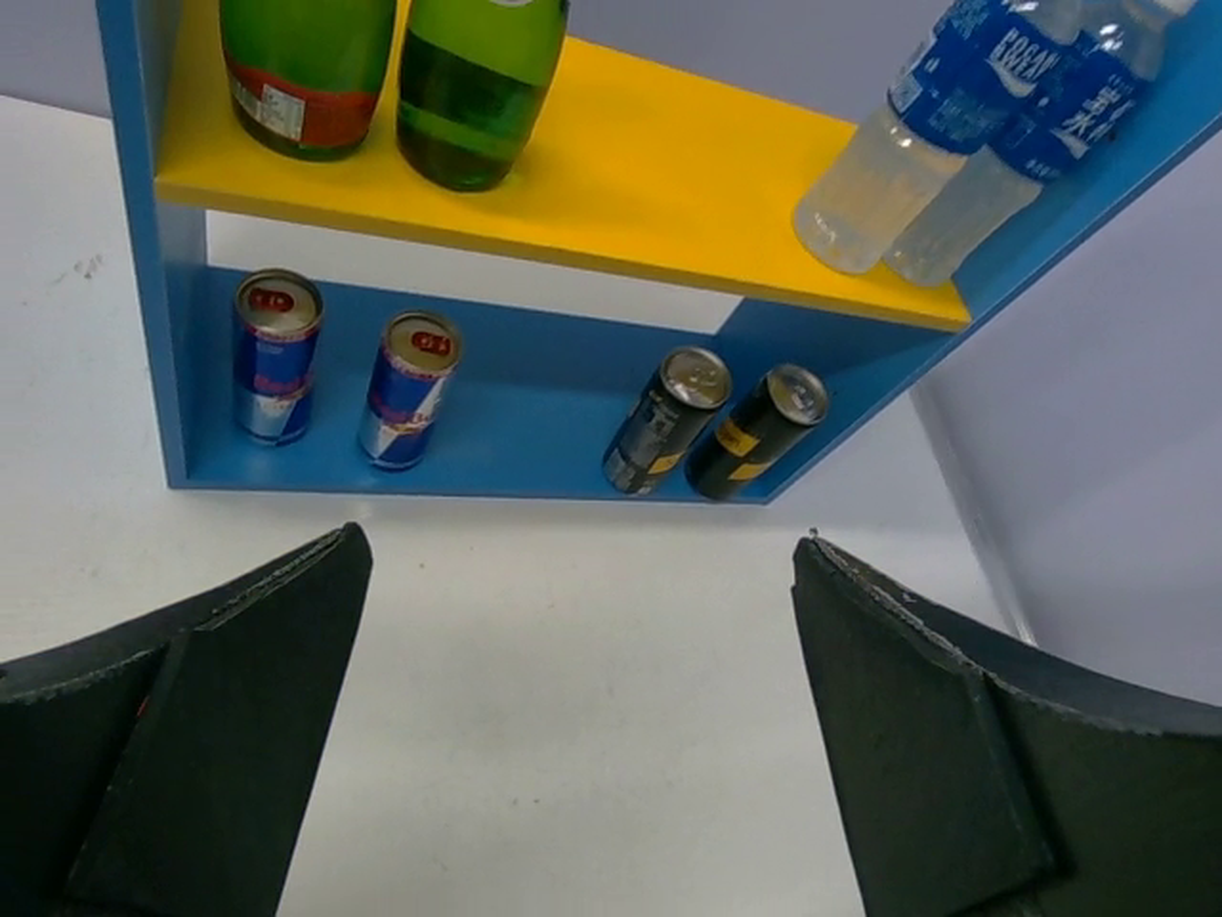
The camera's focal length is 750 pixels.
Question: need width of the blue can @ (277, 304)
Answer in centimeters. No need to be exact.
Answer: 5

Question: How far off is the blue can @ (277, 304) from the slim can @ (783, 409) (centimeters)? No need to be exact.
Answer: 36

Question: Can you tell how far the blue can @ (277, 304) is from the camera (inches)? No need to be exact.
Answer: 18

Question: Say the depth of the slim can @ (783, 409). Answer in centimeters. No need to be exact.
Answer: 57

